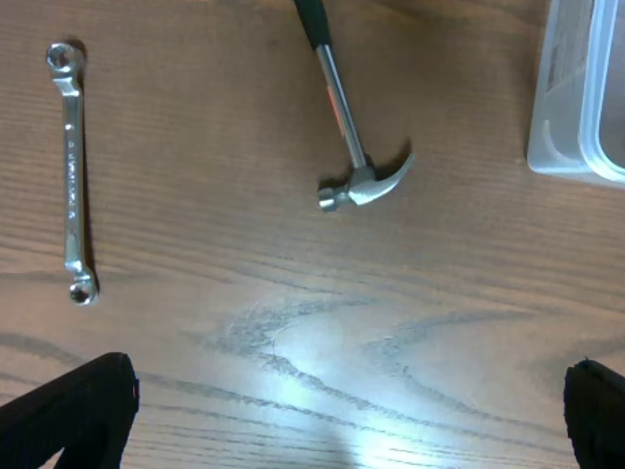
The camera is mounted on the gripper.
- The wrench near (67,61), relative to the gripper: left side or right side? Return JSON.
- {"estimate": "left"}
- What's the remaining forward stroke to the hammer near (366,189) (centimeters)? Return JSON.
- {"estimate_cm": 18.6}
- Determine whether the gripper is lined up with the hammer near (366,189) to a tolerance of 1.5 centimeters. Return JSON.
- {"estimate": false}
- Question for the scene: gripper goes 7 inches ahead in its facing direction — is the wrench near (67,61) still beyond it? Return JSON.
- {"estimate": true}
